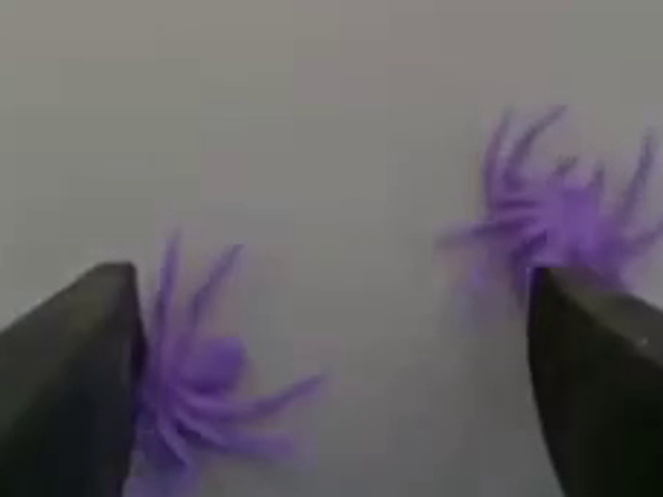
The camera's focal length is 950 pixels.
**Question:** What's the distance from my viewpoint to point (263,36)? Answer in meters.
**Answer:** 0.134 meters

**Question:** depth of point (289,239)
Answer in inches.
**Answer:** 5.0 inches

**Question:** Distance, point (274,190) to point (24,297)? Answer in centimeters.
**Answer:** 3.6 centimeters

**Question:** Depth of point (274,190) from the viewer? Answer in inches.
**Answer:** 5.0 inches

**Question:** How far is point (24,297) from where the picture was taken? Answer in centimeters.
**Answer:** 12.0 centimeters

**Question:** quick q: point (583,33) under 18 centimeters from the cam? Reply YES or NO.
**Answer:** YES

